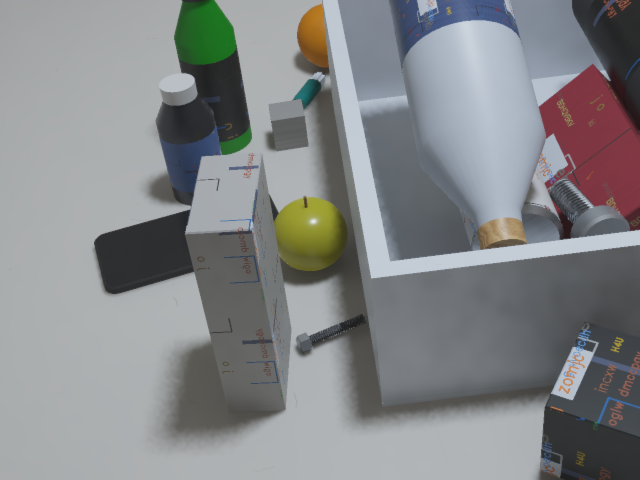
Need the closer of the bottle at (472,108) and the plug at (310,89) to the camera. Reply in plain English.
The bottle is the nearer one.
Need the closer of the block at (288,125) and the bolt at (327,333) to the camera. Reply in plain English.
The bolt is the nearer one.
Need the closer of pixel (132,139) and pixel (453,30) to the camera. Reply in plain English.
Pixel (453,30) is the nearer one.
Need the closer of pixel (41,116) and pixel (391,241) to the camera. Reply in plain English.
Pixel (391,241) is the nearer one.
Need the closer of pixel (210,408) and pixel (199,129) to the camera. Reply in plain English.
Pixel (210,408) is the nearer one.
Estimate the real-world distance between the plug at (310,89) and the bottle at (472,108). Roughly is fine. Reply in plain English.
Close to 359 millimetres.
